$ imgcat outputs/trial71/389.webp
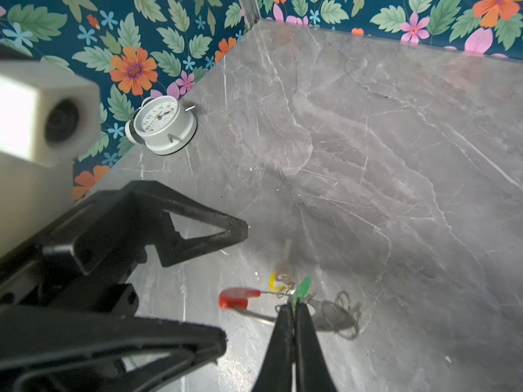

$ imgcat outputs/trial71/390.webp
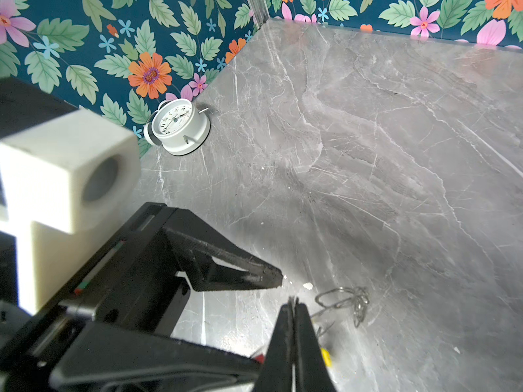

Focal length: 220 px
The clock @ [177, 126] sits 49.3 cm from the camera.
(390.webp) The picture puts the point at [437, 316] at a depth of 23.5 cm.
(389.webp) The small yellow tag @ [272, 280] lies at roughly 30.2 cm from the camera.
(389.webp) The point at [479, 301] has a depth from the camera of 22.0 cm.
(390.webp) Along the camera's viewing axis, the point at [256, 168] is 42.6 cm out.
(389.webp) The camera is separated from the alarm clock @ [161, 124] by 47.7 cm.
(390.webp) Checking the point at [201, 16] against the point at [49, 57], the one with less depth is the point at [49, 57].
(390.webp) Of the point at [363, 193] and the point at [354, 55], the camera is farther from the point at [354, 55].
